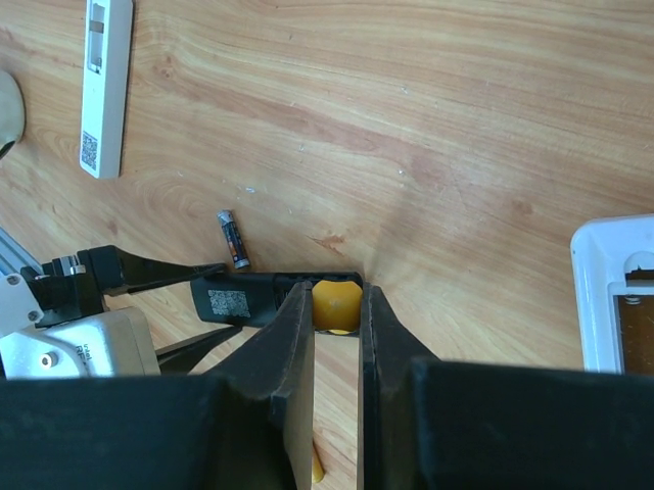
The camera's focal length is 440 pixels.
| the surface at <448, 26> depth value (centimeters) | 20 |
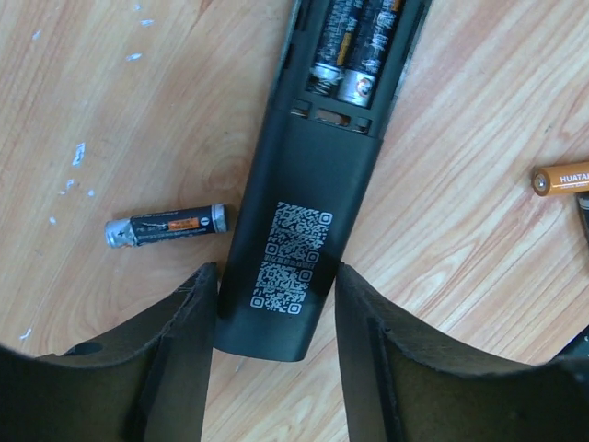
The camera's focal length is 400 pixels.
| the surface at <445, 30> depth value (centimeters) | 13 |
